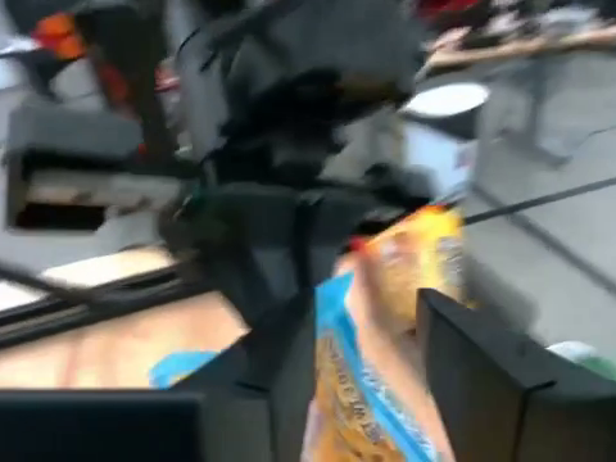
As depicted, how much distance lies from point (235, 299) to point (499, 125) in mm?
3574

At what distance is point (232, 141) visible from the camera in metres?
0.162

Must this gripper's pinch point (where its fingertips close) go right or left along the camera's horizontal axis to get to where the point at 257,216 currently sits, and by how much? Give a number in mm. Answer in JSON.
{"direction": "left", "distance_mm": 33}

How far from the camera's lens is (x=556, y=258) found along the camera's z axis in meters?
1.899

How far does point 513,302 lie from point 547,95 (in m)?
2.801

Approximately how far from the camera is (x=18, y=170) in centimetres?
12.0

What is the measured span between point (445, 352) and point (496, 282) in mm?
466

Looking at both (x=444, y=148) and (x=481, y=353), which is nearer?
(x=481, y=353)

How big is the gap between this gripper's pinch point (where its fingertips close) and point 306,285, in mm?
58

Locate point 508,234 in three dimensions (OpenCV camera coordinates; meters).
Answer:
(1.041, 0.017, 2.100)

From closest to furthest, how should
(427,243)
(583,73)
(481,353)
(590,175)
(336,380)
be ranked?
(481,353), (336,380), (427,243), (590,175), (583,73)

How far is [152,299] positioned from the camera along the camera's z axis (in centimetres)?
64.2

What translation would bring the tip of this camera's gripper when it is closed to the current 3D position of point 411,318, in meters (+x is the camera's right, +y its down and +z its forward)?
(0.114, 0.091, 0.405)

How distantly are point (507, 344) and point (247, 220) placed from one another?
10.0cm

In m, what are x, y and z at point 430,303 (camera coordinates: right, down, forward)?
(0.028, 0.017, 0.094)

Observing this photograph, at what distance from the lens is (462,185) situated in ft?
7.809

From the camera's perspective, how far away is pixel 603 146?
9.149ft

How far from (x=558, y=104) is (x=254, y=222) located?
13.804ft

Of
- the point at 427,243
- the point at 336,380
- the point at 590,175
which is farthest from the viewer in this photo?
the point at 590,175

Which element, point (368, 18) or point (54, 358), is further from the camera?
point (54, 358)

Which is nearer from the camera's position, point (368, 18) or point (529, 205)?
point (368, 18)

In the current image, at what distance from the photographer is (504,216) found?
2239 mm

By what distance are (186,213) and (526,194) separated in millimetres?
2630

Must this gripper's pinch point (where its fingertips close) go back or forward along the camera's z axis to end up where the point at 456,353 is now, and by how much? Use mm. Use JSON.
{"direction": "back", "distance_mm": 29}

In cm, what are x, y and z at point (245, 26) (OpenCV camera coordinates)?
(-2.4, -8.1, 16.4)

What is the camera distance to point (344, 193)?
0.180m

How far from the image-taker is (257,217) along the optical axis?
0.497ft
